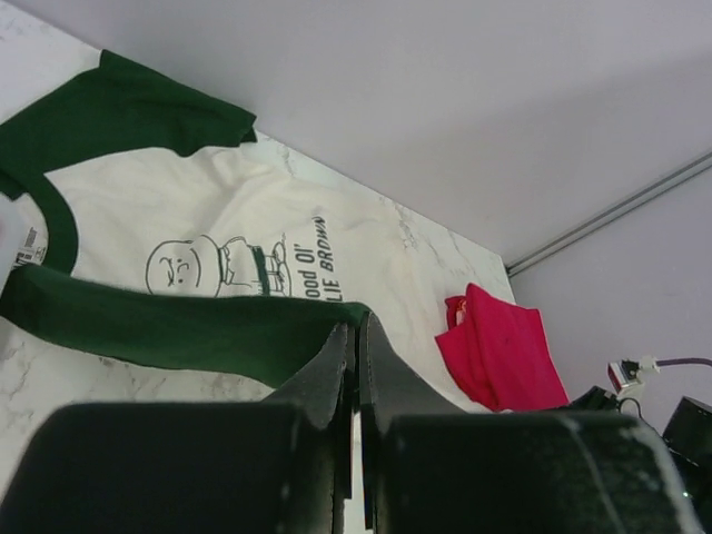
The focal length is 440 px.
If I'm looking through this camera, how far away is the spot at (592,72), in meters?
0.674m.
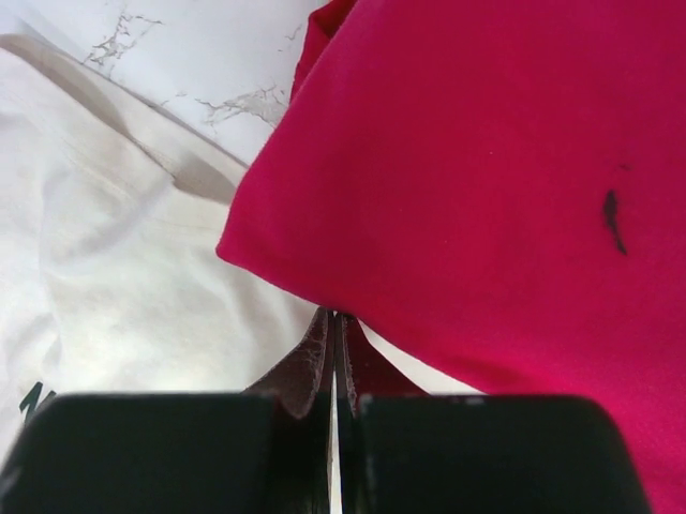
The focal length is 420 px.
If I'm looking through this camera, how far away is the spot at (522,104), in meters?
0.110m.
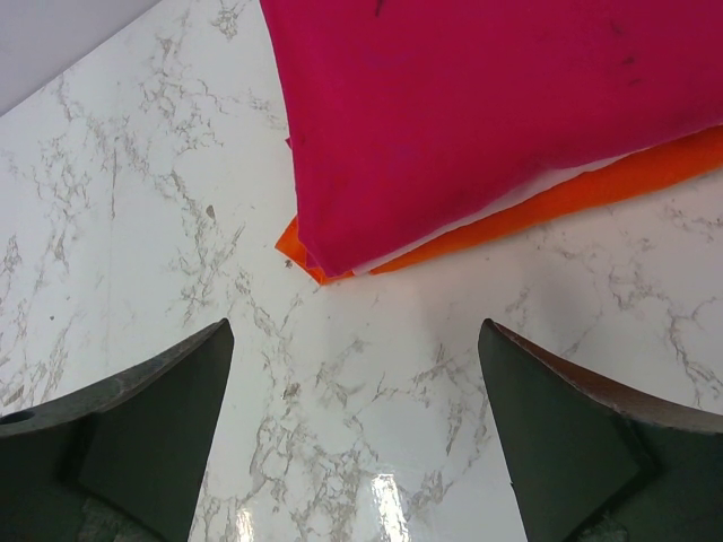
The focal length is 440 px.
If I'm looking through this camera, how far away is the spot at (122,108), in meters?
0.455m.
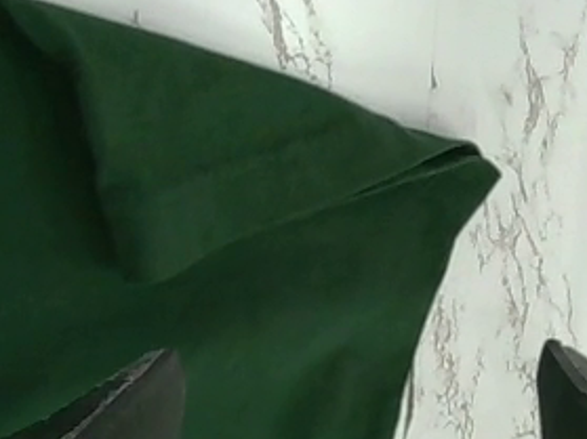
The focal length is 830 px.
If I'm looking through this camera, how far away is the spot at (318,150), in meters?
0.269m.
